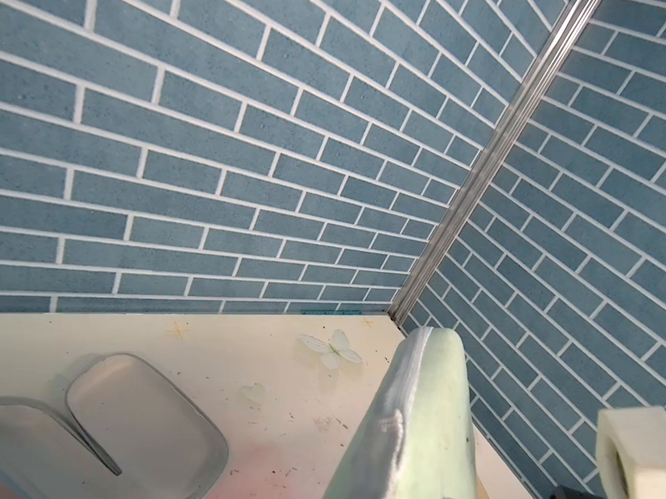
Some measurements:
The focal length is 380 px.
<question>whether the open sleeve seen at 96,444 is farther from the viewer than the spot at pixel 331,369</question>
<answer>No.</answer>
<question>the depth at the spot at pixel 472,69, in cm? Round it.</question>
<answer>It's roughly 62cm from the lens.</answer>
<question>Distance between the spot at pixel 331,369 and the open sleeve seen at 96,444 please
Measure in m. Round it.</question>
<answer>The distance is about 0.32m.</answer>
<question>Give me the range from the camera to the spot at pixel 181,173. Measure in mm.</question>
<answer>491mm, roughly.</answer>
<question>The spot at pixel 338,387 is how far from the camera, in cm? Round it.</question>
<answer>It's about 58cm away.</answer>
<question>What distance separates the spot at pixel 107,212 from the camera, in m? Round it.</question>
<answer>The spot at pixel 107,212 sits about 0.48m away.</answer>
